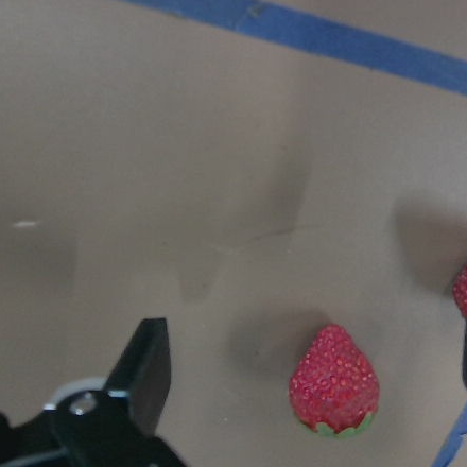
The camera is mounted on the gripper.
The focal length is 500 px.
Prompt: Before grasping the strawberry seen at (332, 382), what lateral and vertical alignment move is needed, in mm? Number only. Use signs: + is left and up.
Response: -6, -21

